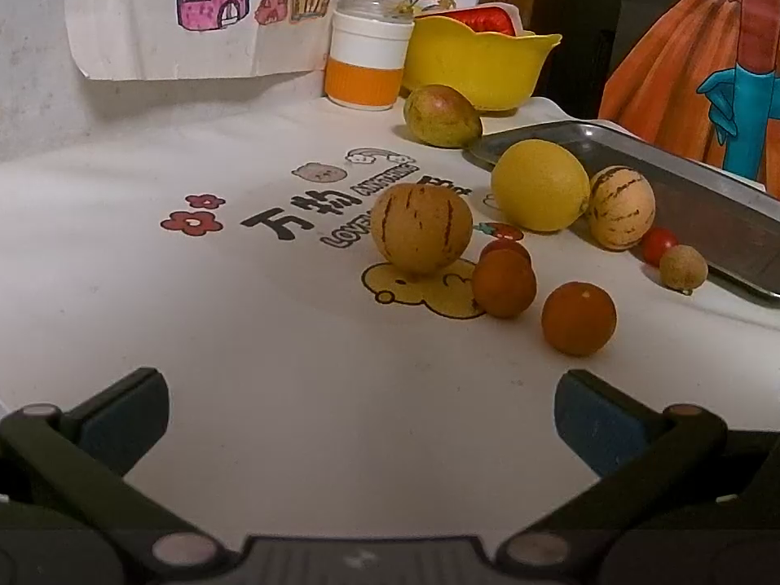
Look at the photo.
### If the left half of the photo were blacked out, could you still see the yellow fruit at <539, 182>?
Yes

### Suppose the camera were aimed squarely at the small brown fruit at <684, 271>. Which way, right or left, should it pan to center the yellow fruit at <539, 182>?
Left

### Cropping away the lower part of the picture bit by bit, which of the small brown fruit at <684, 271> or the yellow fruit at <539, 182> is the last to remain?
The yellow fruit

